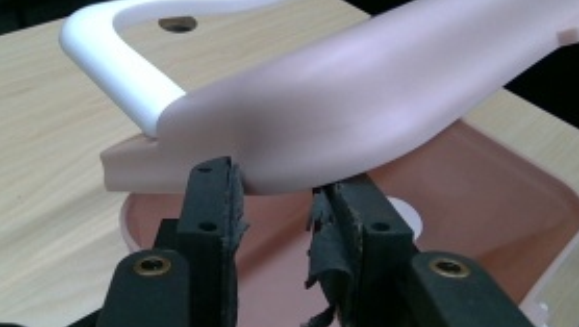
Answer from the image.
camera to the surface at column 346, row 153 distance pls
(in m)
Roughly 0.095 metres.
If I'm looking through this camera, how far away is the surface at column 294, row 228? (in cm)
About 36.5 centimetres.
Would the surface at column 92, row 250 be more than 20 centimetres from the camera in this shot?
Yes
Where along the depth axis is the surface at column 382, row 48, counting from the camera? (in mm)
99 millimetres, roughly.
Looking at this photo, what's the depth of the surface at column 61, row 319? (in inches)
It's about 11.2 inches away.
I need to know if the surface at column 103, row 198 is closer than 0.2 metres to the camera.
No
